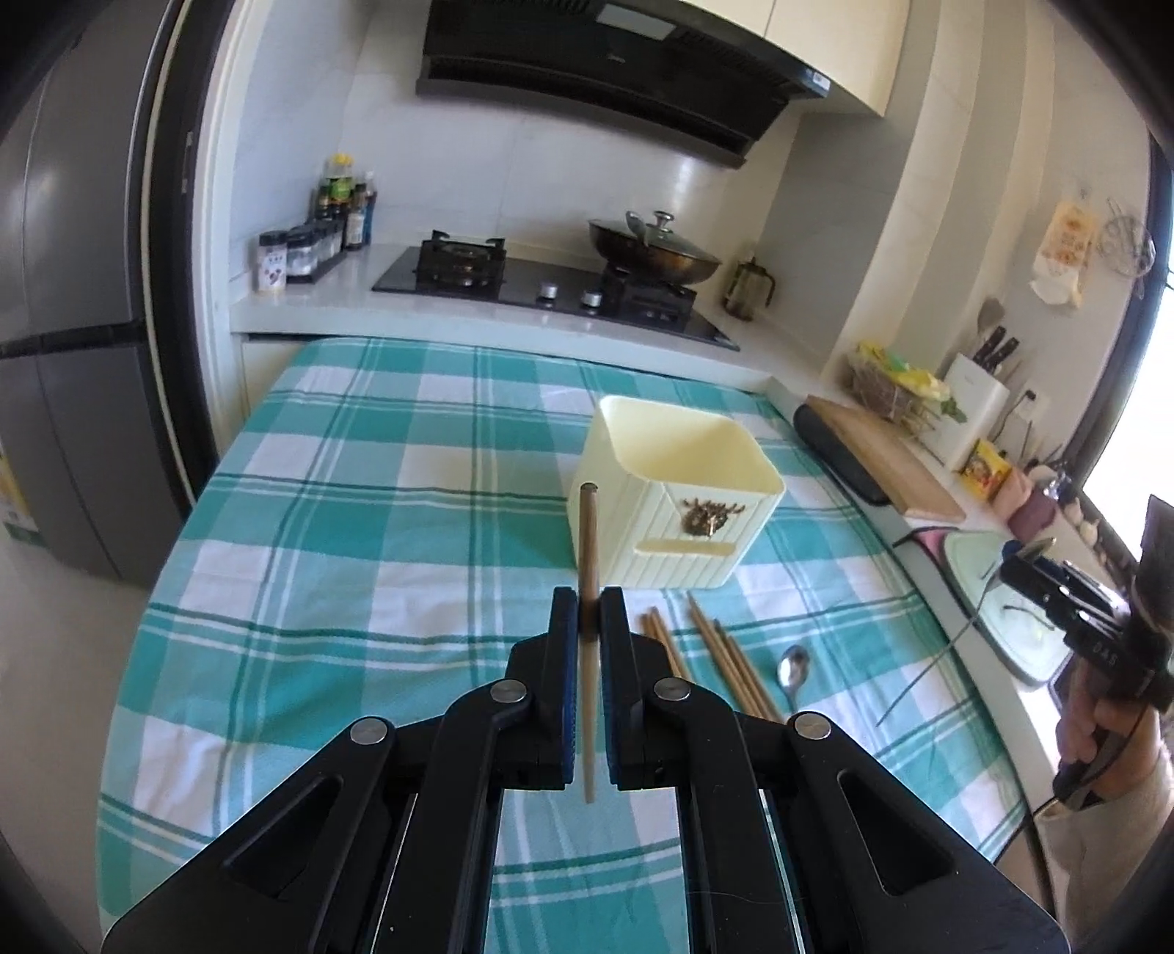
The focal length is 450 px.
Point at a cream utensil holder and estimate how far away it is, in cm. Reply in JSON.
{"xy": [690, 488], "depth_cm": 32.7}
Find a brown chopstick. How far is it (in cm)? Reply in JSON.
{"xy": [711, 637], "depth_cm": 36.9}
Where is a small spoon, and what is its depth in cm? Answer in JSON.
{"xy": [797, 660], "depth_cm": 34.6}
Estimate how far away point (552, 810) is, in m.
0.23
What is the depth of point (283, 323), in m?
0.58
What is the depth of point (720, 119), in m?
0.82
